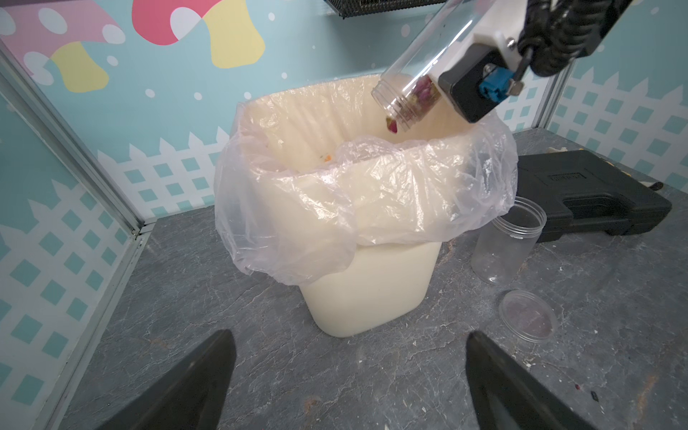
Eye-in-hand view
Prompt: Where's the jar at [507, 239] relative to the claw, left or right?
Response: Right.

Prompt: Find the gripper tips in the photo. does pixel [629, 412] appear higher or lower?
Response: Lower.

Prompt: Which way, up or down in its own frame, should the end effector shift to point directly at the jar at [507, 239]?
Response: Down.

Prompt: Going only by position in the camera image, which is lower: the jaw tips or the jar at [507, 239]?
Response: The jaw tips.

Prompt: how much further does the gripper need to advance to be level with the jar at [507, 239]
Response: Roughly 20.5 cm.

